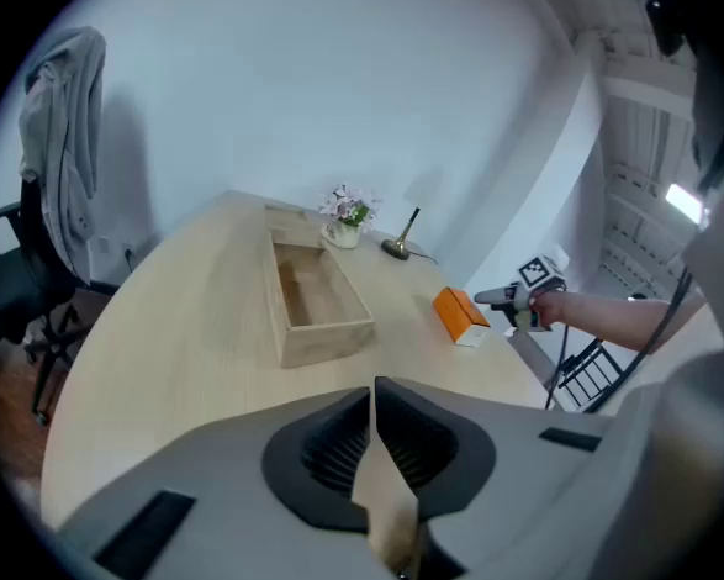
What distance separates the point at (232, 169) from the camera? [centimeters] 58.2 cm.
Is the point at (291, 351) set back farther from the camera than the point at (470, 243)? No.
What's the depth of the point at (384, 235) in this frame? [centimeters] 92.2 cm.
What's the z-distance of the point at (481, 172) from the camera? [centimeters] 85.9 cm.
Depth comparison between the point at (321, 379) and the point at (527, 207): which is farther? The point at (527, 207).
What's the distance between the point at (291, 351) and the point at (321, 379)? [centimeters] 6.0 cm.
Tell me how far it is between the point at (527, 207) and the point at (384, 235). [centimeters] 87.1 cm.
